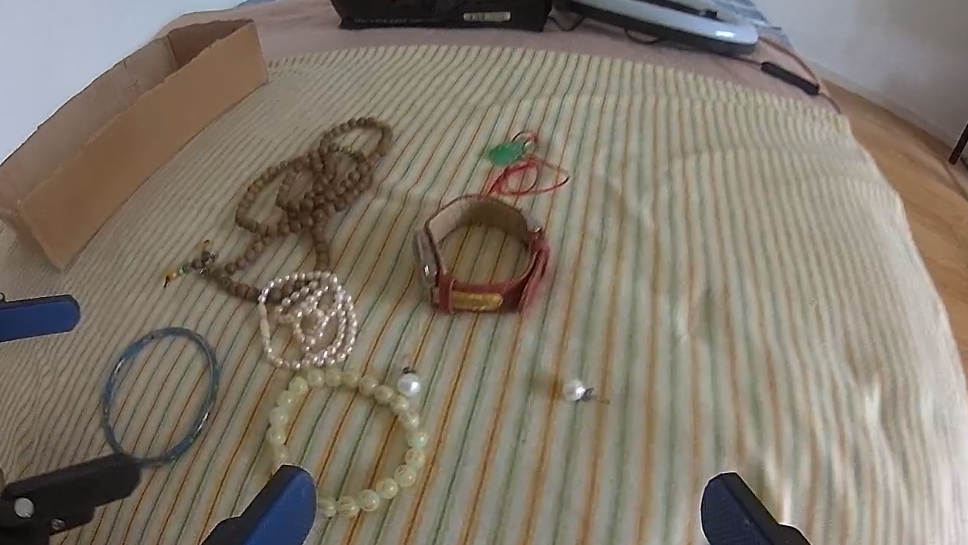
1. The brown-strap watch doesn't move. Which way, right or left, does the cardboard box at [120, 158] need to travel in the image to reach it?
right
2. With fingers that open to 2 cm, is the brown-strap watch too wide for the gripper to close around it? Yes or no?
yes
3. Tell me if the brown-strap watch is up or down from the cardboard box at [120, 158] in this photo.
down
